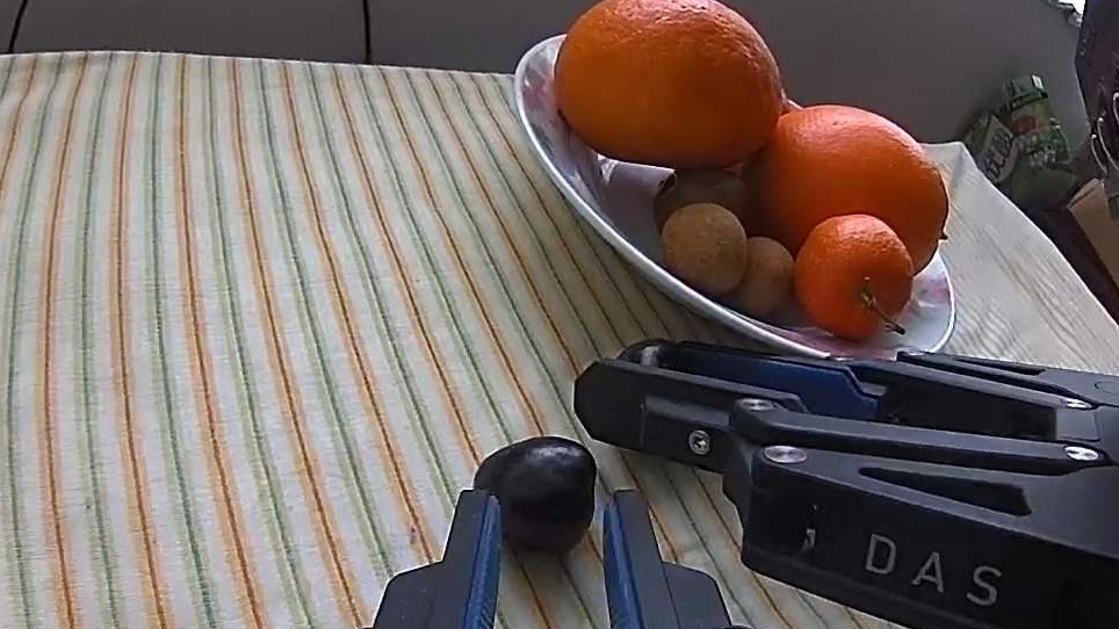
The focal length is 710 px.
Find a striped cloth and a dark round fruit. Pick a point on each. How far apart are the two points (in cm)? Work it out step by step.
Striped cloth: pixel (45, 382), depth: about 12.5 cm
Dark round fruit: pixel (542, 482), depth: about 13.5 cm
Offset in the image plane: about 10.8 cm
Depth offset = 13.5 - 12.5 = 1.0 cm
Total distance = sqrt(offset in the image plane^2 + depth offset^2) = sqrt(10.8^2 + 1.0^2) = 10.8 cm
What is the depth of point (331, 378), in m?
0.156
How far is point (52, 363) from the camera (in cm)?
12.8
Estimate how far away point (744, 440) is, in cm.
11.9
